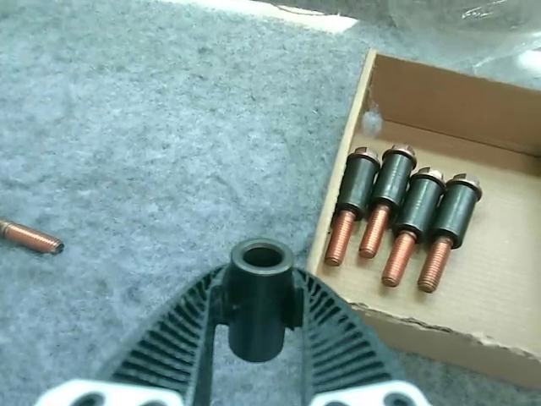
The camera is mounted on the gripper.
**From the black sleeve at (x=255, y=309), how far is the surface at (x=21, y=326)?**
It's about 13.6 cm.

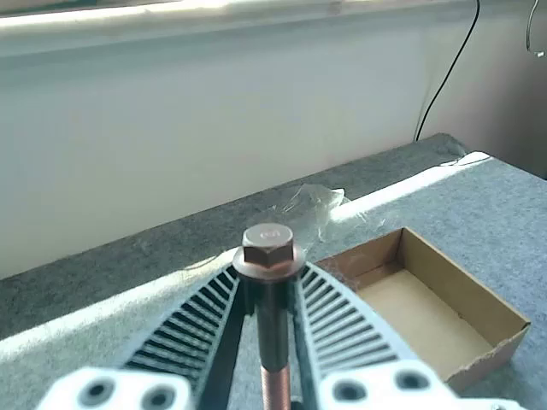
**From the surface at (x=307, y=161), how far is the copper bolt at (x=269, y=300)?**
It's about 51.0 cm.

